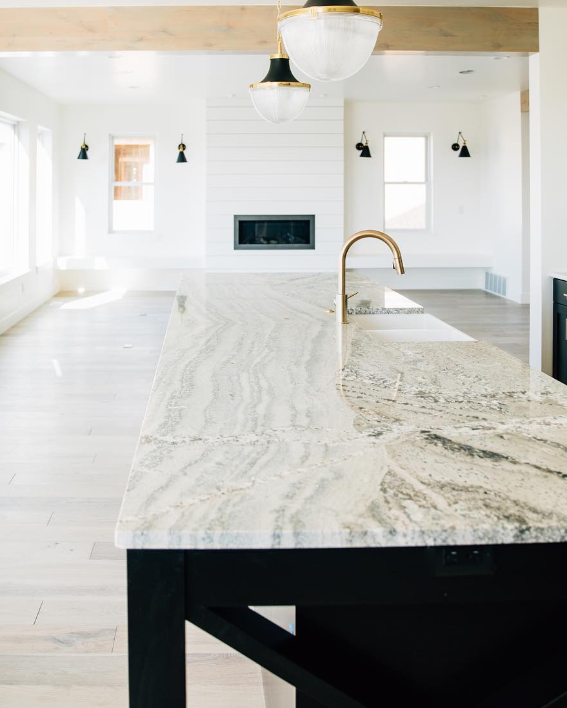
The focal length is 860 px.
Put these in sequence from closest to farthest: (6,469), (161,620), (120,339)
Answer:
(161,620) < (6,469) < (120,339)

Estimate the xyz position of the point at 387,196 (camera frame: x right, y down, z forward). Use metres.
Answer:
(1.46, -2.19, 11.94)

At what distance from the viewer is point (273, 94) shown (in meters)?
3.72

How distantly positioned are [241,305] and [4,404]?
2.63 metres

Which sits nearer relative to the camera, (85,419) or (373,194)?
(85,419)

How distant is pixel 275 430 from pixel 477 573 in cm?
54

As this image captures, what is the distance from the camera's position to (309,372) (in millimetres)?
2125

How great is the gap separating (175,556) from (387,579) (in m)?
0.28

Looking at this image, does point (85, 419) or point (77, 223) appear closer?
point (85, 419)

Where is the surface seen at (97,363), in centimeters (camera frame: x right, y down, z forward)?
(-149, 8, 689)

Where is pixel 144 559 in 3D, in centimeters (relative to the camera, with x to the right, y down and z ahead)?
(-18, 27, 111)

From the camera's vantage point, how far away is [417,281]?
12168 millimetres

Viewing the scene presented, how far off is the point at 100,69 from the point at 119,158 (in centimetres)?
346

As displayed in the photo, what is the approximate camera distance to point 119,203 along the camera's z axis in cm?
1202

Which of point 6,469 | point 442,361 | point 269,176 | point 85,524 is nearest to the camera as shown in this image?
point 442,361

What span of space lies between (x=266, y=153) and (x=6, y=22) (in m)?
6.18

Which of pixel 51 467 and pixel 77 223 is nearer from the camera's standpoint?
pixel 51 467

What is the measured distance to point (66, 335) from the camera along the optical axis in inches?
327

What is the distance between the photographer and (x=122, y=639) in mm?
2530

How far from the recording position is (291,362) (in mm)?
2260

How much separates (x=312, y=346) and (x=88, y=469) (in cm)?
204

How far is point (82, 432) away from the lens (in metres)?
4.88

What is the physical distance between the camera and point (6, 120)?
909cm
